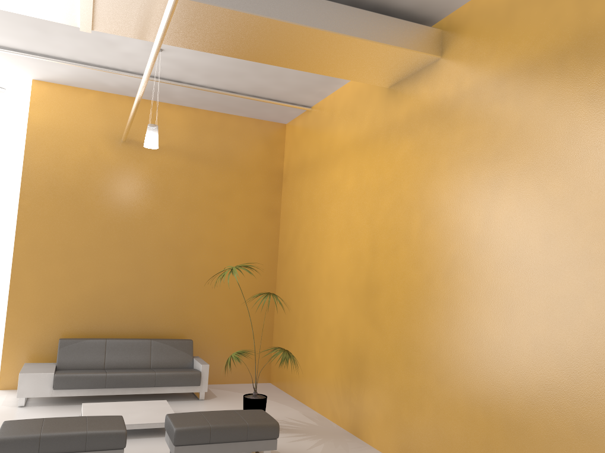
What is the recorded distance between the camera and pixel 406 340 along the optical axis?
5393mm

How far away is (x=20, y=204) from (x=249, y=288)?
3688 mm

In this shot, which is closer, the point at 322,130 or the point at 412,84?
the point at 412,84

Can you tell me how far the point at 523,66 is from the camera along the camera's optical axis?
425cm

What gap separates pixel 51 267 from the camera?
7.73 m

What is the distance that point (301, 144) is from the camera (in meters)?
8.59

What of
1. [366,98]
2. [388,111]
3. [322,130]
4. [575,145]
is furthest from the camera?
[322,130]

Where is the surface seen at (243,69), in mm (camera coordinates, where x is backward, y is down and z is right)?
(-6932, -2076, -774)

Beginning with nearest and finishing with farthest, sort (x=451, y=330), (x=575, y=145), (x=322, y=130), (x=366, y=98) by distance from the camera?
(x=575, y=145) → (x=451, y=330) → (x=366, y=98) → (x=322, y=130)

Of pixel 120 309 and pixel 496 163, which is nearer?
pixel 496 163

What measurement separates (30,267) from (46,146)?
70.6 inches

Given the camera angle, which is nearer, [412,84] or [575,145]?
[575,145]

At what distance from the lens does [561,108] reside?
3872mm

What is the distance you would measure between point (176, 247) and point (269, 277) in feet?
5.42

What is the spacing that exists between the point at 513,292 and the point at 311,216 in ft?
13.6

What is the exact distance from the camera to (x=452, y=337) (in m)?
4.76

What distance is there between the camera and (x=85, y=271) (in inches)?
311

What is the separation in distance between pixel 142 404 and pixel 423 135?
181 inches

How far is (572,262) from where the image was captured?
367 centimetres

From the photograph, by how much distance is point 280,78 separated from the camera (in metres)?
7.19

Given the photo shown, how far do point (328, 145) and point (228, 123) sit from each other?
216 cm

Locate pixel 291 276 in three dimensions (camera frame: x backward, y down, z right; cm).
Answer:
(-848, 81, -18)

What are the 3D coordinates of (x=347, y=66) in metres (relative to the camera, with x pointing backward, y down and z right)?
(-5.58, -1.70, 0.48)
